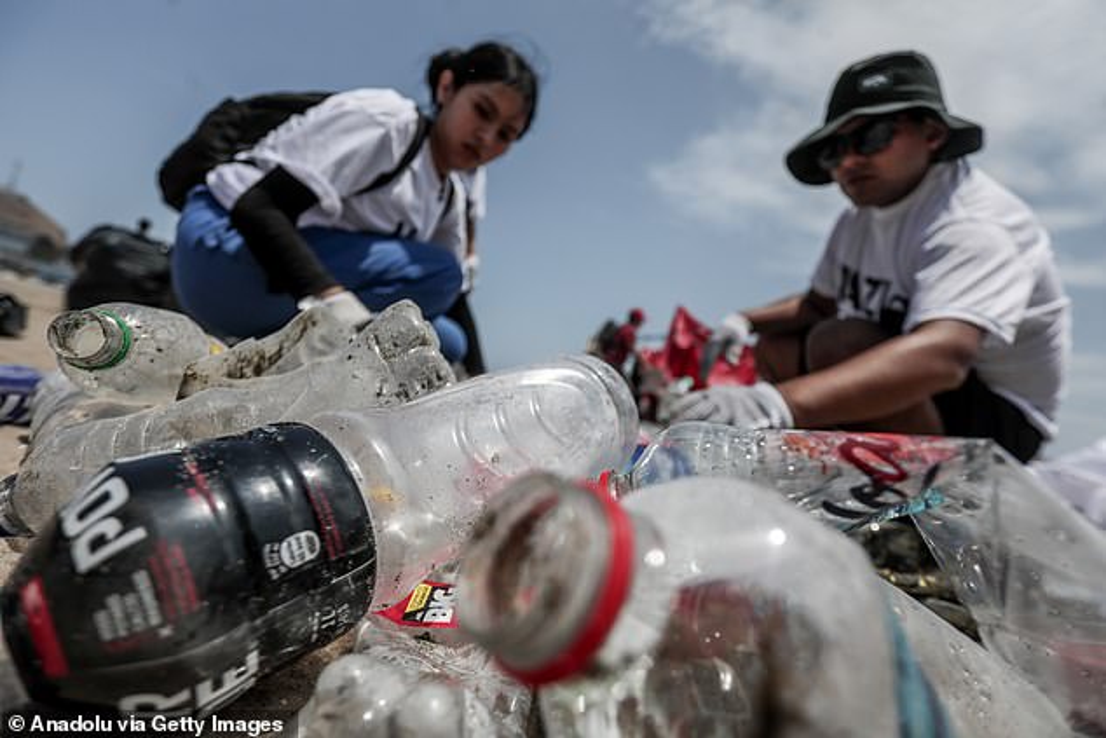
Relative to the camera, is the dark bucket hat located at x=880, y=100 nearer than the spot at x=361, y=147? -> no
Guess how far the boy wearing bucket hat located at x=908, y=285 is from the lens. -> 5.7 ft
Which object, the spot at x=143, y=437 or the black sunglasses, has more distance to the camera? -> the black sunglasses
